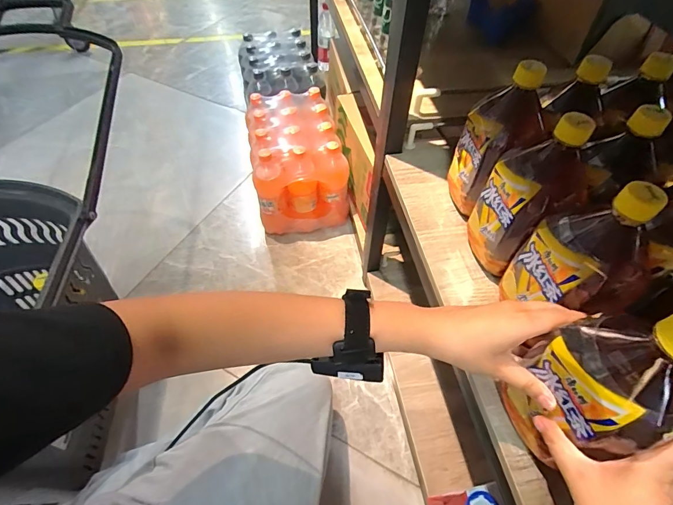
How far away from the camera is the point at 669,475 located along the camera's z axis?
0.260 meters

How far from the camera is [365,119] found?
982 millimetres

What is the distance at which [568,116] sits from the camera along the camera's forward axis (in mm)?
371

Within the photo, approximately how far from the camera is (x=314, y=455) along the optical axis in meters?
0.542

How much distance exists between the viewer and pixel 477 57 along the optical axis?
33.50 inches

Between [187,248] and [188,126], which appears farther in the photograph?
[188,126]

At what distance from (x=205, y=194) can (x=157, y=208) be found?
14.8cm

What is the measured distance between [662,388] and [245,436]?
1.436 ft

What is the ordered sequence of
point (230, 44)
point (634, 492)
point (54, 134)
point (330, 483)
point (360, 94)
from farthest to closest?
point (230, 44) → point (54, 134) → point (360, 94) → point (330, 483) → point (634, 492)

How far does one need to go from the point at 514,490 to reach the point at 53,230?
79.1 centimetres

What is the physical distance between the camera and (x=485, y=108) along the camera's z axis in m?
0.480

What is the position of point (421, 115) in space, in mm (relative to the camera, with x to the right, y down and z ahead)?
(144, -232, 654)

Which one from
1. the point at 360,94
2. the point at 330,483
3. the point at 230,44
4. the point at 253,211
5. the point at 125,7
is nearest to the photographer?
the point at 330,483

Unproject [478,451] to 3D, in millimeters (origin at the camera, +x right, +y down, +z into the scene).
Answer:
(251, 350, 683)

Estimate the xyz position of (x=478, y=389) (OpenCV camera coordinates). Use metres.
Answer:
(0.150, 0.144, 0.408)

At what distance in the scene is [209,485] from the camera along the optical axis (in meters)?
0.425

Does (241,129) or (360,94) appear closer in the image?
(360,94)

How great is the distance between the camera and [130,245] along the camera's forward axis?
3.583 ft

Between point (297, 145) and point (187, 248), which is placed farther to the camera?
point (187, 248)

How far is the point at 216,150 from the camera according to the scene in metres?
1.337

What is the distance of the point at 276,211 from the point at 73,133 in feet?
3.056

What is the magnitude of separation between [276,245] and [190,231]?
0.258 m

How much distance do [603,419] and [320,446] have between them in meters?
0.393
